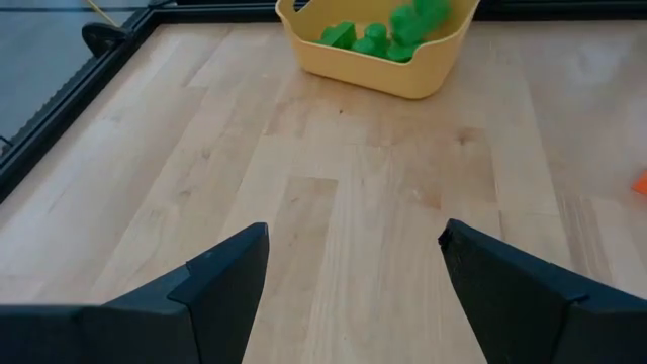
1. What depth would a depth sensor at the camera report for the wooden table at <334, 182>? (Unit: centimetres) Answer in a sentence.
Along the camera's viewing axis, the wooden table at <334, 182> is 31.2 cm out.
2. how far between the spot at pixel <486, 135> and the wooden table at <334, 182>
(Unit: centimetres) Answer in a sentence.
Measured in 3D, the distance from the spot at pixel <486, 135> to the wooden table at <334, 182> is 16.0 cm.
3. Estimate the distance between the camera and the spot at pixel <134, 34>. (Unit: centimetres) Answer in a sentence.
The spot at pixel <134, 34> appears at a camera distance of 49.2 cm.
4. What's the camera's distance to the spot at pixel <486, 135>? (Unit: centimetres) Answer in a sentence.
Along the camera's viewing axis, the spot at pixel <486, 135> is 32.4 cm out.
